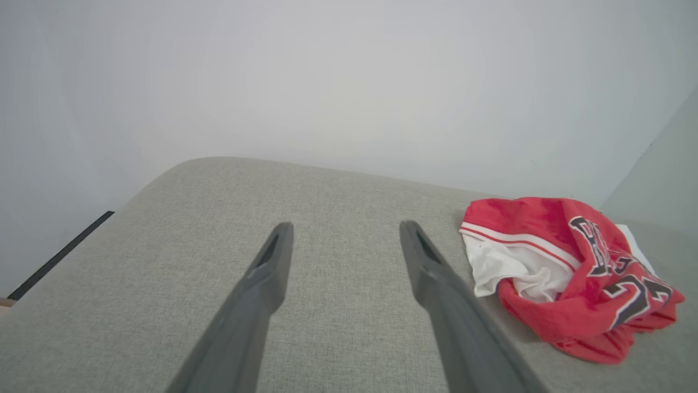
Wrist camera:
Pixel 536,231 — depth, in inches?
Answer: about 11.2 inches
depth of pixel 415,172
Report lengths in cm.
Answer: about 63.1 centimetres
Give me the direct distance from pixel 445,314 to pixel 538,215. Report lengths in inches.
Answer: about 11.9 inches
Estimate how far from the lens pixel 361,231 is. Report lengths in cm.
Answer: about 33.4 centimetres
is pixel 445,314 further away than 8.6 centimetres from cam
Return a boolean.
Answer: false
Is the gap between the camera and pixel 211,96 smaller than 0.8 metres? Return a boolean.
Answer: true
